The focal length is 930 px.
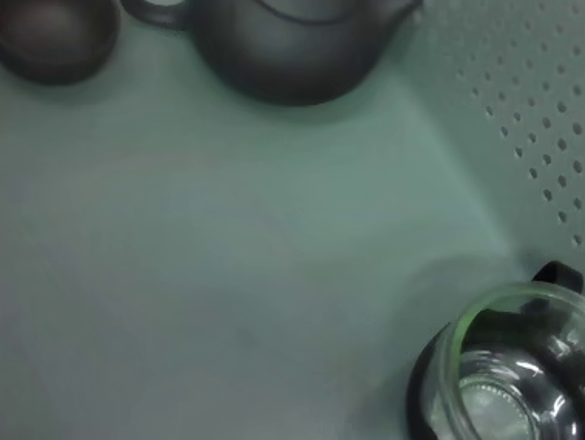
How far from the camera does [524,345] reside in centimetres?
34.0

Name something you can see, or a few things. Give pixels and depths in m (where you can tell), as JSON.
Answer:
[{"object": "dark clay teapot", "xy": [280, 3], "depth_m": 0.343}, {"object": "clear glass teacup", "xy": [536, 405]}]

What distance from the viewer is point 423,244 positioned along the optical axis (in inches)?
14.57

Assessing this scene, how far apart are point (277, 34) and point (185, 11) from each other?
0.148 ft

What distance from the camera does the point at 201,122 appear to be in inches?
14.39

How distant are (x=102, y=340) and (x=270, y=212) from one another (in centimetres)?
8.1

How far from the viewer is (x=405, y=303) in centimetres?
35.5

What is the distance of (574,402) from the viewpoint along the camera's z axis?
0.338 m

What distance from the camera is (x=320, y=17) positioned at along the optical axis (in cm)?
34.4

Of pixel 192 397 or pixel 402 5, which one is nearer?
pixel 192 397

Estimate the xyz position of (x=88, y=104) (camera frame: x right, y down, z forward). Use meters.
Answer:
(-0.077, -0.044, 0.354)

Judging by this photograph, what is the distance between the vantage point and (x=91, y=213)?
0.335m

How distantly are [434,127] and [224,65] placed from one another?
0.316ft

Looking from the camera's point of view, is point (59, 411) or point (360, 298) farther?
point (360, 298)

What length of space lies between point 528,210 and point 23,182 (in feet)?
0.626

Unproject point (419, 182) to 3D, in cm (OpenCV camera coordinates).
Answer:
(5.2, -1.5, 38.5)

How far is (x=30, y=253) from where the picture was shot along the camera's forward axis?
321mm
